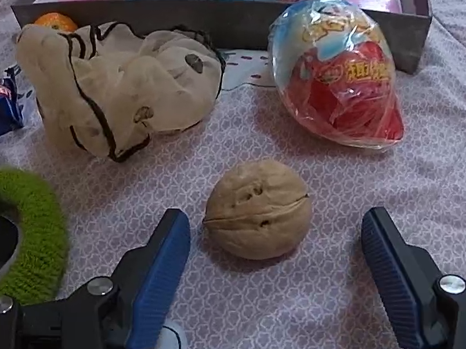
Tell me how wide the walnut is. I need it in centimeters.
The width across the walnut works out to 3.3 cm.
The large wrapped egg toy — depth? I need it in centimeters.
The camera is separated from the large wrapped egg toy by 12.6 cm.
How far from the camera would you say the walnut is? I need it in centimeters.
From the lens, the walnut is about 10.2 cm away.
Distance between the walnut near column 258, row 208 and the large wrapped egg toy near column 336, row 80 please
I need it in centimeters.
The 3D distance between the walnut and the large wrapped egg toy comes to 5.3 cm.
